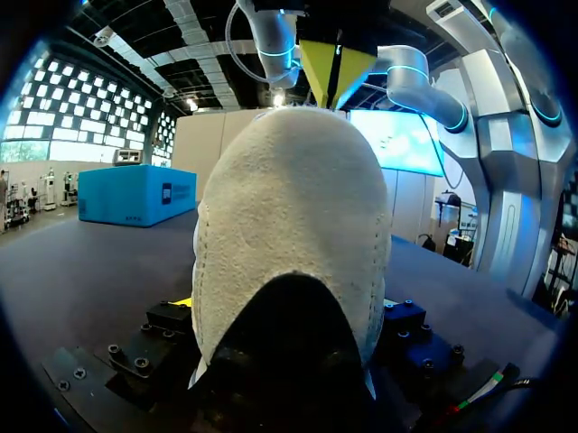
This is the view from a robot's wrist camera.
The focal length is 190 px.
### Quick one: depth of pixel 208,147 in m? Roughly is fine. Number only.
2.3

### I want to know how far pixel 142,107 is from the camera. [m] Roughly is fine. Number only.
4.1

### distance from camera to pixel 156,131 in m? Roughly is fine. Number only.
4.8

### what is distance of pixel 241,100 to the camera
[m] Roughly is fine. Number only.
5.0

### Verify: pixel 340,84 has smaller depth from the camera than pixel 190,155. Return a boolean.
true

### What's the distance to pixel 244,103 from the camera position in m? Roughly is fine. Number only.
5.2

### How far do you reckon pixel 340,84 is from pixel 244,103 in m? Roughly is fine. Number only.
6.5

